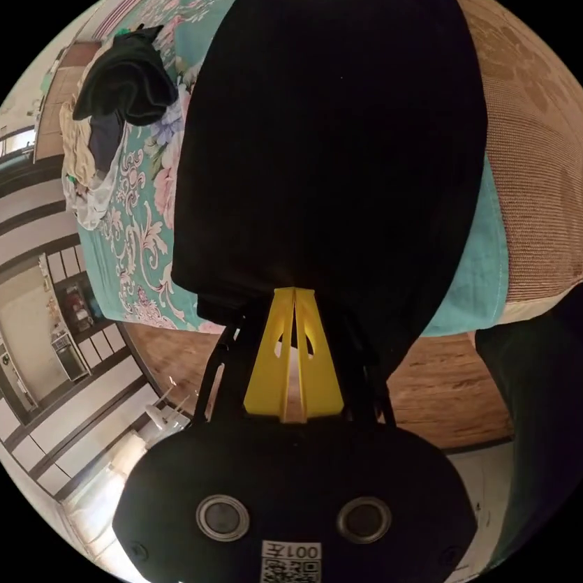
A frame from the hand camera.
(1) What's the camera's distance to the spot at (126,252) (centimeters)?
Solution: 49.2 cm
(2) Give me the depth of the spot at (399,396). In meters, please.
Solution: 1.089 m
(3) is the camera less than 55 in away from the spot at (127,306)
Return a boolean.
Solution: True
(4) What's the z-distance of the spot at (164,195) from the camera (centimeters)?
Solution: 34.8 cm
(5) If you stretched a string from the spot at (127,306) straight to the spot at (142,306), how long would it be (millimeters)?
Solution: 158 mm
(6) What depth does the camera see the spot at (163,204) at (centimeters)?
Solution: 35.6 cm
